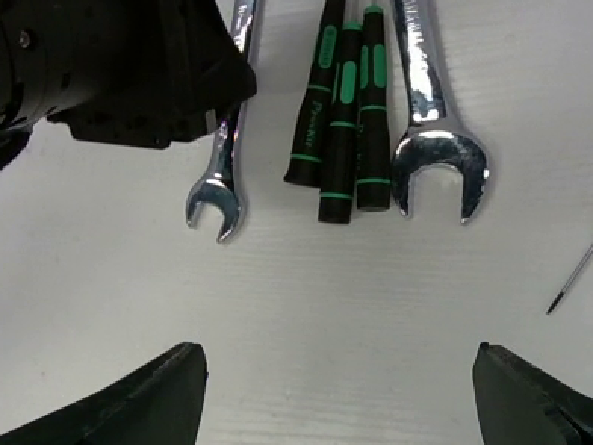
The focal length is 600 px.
nearer of the point at (123,329) and the point at (586,11): The point at (586,11).
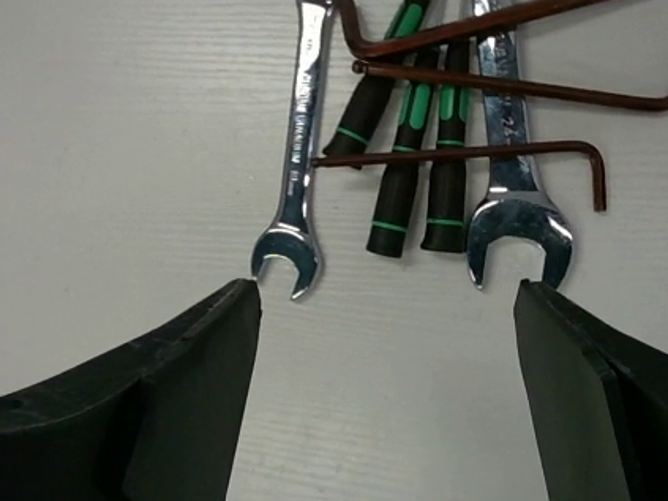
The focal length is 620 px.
nearer of the point at (218,271) and the point at (232,313): The point at (232,313).
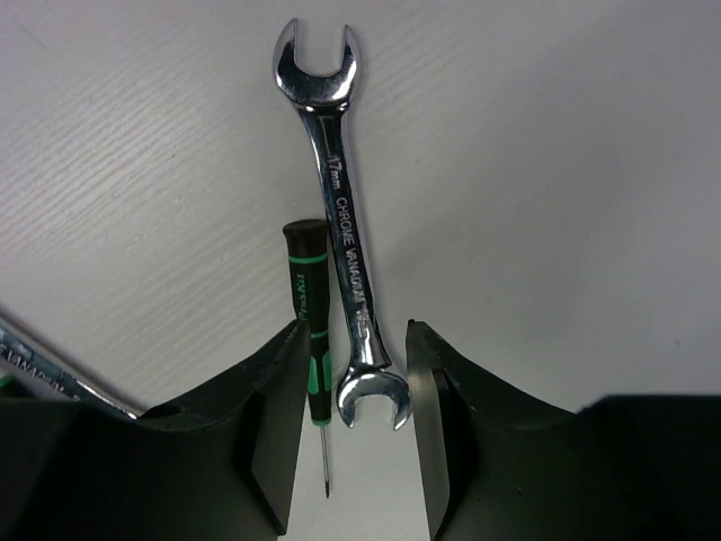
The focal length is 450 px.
nearer of the point at (629,524) and the point at (540,327): The point at (629,524).
